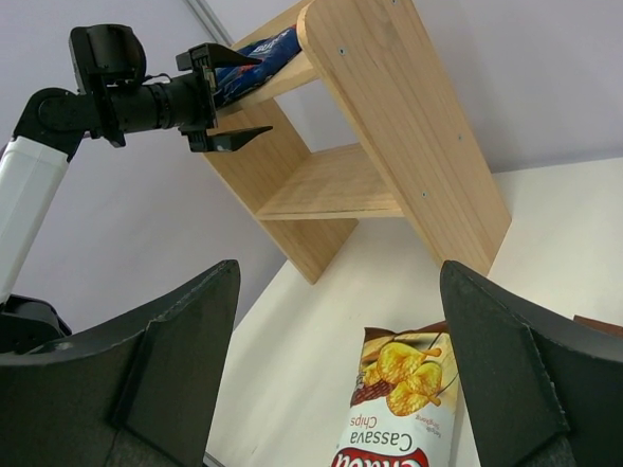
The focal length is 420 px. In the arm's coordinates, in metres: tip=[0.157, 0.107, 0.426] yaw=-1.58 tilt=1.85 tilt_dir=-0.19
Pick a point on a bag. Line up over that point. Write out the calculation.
Bag: at (403, 402)
Where the gripper would land: below the picture
Offset right in the picture ≈ -0.121 m
Offset up in the picture ≈ 0.188 m
Picture right, in the arm's axes = (cos(yaw), sin(yaw)) = (cos(-1.58), sin(-1.58)) = (-0.009, -1.000)
Picture up, in the arm's axes = (-sin(yaw), cos(yaw)) = (1.000, -0.009)
Move = offset right × picture right + offset up × picture up = -0.121 × (-0.009, -1.000) + 0.188 × (1.000, -0.009) = (0.189, 0.119) m
Target = tip + move = (0.157, 0.107) + (0.189, 0.119) = (0.346, 0.226) m
Distance to move = √(0.189² + 0.119²) = 0.223 m
Lined up already (within 0.02 m)? 0.223 ≥ 0.02, so no
